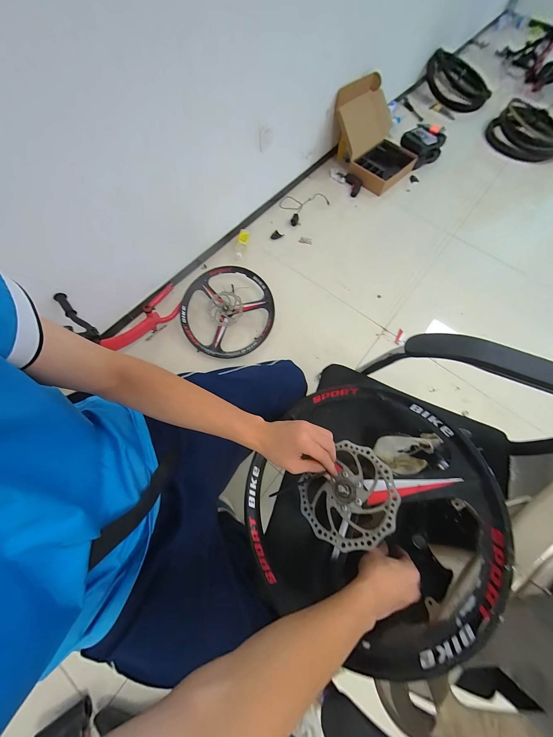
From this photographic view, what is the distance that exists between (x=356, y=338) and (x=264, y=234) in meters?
0.756

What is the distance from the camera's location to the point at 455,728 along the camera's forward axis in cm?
29.3

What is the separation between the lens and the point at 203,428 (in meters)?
0.379

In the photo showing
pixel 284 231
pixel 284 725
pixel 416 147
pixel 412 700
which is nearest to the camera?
pixel 284 725

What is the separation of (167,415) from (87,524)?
5.85 inches

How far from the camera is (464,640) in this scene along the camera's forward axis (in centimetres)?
29.6

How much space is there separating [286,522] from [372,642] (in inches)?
7.95

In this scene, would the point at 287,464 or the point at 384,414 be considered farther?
the point at 384,414

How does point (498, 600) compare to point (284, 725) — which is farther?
point (498, 600)

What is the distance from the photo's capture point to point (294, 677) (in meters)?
0.241

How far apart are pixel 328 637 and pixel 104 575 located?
0.978ft

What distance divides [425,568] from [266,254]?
1.318 m

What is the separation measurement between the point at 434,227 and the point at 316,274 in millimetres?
765

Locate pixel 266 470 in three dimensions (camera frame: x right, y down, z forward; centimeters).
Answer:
(-3.5, 36.9, 88.6)

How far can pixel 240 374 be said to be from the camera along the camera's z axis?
52.6 centimetres

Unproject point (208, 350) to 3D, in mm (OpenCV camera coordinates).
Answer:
(-295, -80, 1060)

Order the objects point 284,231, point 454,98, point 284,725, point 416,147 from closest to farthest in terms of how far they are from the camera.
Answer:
point 284,725 < point 284,231 < point 416,147 < point 454,98

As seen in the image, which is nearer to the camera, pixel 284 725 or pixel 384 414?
pixel 284 725

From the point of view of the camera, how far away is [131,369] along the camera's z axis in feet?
1.055

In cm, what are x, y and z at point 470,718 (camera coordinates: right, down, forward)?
(23.0, 41.5, 28.9)

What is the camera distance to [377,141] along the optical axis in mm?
1516

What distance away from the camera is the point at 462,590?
346mm

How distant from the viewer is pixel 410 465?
0.500 metres
